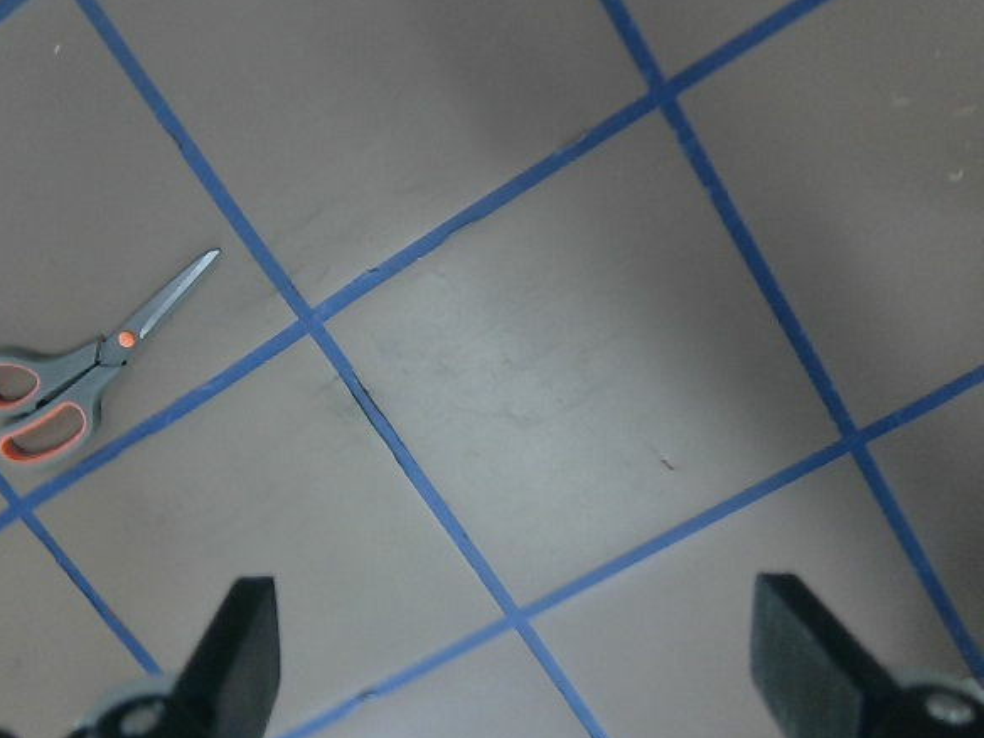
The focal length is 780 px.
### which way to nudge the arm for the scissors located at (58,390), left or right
Left

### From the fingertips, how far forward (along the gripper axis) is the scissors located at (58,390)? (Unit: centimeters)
32.3 centimeters

